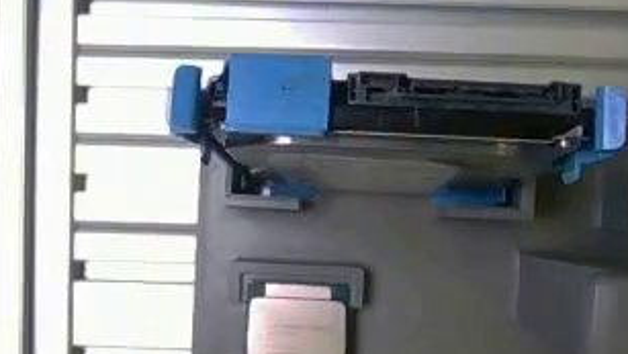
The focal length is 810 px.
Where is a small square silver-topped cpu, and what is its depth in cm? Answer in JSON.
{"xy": [293, 332], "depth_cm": 34.7}
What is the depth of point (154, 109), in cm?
36.6
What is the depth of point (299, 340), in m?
0.347
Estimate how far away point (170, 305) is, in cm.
36.9
